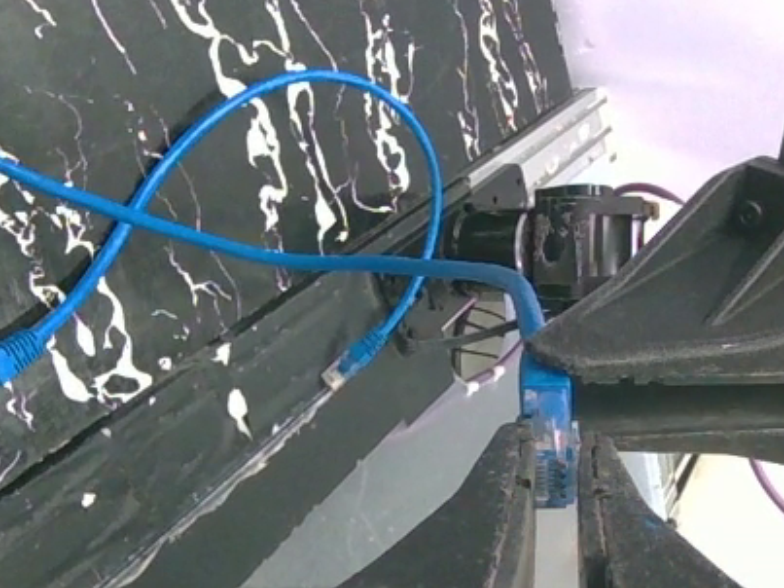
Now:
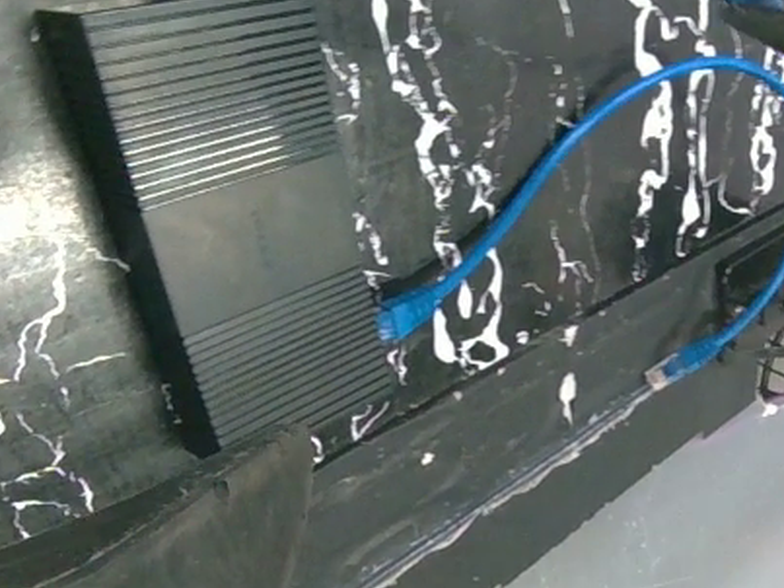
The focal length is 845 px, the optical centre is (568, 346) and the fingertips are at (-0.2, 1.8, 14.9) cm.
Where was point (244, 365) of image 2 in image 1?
out of view
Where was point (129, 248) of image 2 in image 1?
out of view
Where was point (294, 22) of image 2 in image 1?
out of view
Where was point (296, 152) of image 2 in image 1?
out of view
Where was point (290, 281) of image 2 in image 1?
out of view
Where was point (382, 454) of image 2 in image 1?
[30, 505]
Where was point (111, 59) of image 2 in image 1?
out of view
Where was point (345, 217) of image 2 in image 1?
out of view
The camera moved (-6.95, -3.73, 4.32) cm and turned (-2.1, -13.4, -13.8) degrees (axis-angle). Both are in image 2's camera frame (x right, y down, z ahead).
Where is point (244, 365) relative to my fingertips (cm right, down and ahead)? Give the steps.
Same point in image 1: out of view, so can't triangulate
Depth by eye: about 26.1 cm
Right of the camera = (x - centre x) * depth / focal length = (244 - 568) * 26.1 / 845 = -10.0 cm
Down from the camera = (y - centre y) * depth / focal length = (365 - 346) * 26.1 / 845 = 0.6 cm
From the fingertips = (right, down, depth) - fingertips = (-10.0, 0.6, 26.1) - (-0.2, 1.8, 14.9) = (-9.8, -1.2, 11.2) cm
If I closed now, would that point be between the fingertips? no
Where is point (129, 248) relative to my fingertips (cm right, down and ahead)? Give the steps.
Same point in image 1: out of view, so can't triangulate
Depth by eye: about 24.1 cm
Right of the camera: about -12.7 cm
Down from the camera: about -2.8 cm
From the fingertips = (right, down, depth) - fingertips = (-12.7, -2.8, 24.1) - (-0.2, 1.8, 14.9) = (-12.5, -4.6, 9.2) cm
If I closed now, would that point be between the fingertips? no
